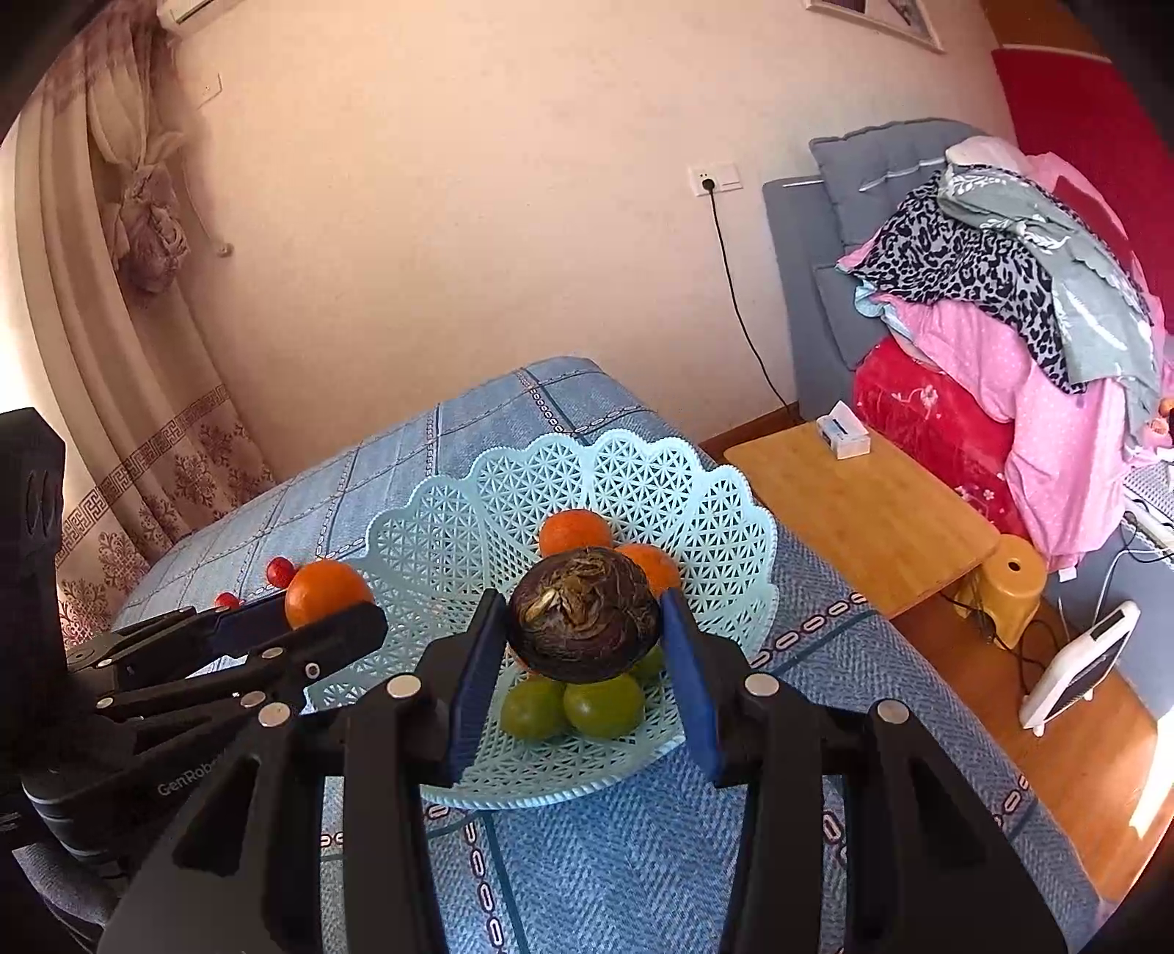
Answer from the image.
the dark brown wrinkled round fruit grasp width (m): 0.038
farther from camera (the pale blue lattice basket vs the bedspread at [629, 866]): pale blue lattice basket
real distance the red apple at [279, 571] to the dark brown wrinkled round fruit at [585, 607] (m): 0.359
